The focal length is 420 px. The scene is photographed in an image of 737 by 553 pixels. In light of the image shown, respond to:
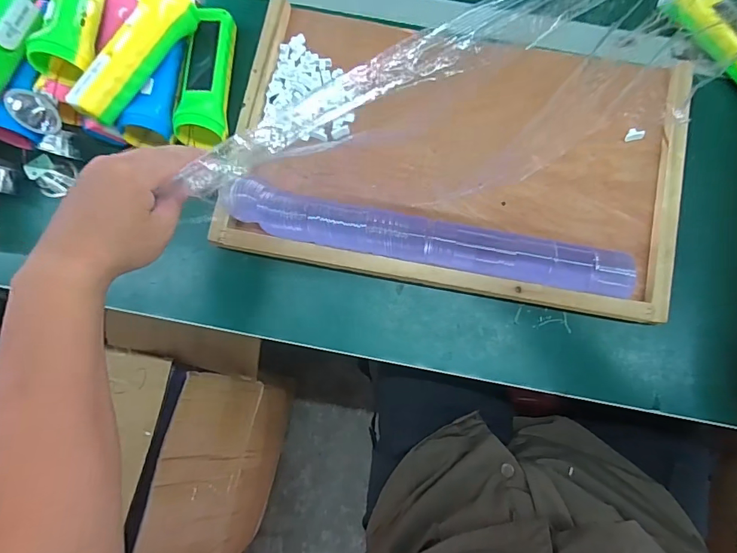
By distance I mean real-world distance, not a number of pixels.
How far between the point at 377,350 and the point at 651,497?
1.144 feet

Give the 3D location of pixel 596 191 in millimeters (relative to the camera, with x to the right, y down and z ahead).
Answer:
(252, -93, 447)

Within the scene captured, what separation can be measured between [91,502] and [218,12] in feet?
1.607

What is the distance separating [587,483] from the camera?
0.419m

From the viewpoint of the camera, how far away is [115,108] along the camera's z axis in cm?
45.2

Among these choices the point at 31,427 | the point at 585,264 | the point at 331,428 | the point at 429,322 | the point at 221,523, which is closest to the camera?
the point at 31,427

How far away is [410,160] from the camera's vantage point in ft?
1.541

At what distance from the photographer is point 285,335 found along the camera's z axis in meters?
0.458

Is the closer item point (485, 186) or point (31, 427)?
point (31, 427)

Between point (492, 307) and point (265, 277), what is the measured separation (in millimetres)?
246

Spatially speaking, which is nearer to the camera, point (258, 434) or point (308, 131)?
point (308, 131)

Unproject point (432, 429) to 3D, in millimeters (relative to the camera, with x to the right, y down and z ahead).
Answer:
(75, 176, 469)

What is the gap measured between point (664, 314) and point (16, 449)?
530 millimetres

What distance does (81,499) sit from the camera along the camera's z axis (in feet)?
0.946

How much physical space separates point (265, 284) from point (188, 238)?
93 millimetres

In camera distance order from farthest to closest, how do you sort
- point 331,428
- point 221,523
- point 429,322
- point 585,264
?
point 331,428 > point 221,523 > point 429,322 > point 585,264

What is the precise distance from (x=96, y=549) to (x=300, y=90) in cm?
45.6

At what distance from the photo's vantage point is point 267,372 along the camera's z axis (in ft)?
3.611

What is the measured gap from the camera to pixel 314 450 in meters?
1.103

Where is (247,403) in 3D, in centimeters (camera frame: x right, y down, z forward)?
(-23.4, 25.4, 85.0)

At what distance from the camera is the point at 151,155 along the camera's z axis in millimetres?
354

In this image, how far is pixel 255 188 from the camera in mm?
439
